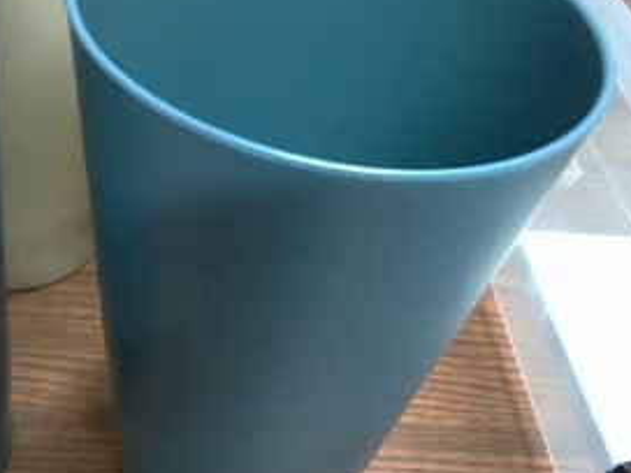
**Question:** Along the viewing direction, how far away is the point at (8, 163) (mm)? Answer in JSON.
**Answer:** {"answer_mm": 222}

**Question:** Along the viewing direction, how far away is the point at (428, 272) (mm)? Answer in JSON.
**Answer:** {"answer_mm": 114}

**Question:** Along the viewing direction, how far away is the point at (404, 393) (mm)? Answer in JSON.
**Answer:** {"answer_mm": 152}

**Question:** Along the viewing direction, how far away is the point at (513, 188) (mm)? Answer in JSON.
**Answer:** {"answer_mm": 104}

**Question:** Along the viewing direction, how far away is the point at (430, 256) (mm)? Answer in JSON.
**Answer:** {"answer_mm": 110}

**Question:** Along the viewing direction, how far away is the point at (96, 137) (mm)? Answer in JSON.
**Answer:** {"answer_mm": 116}

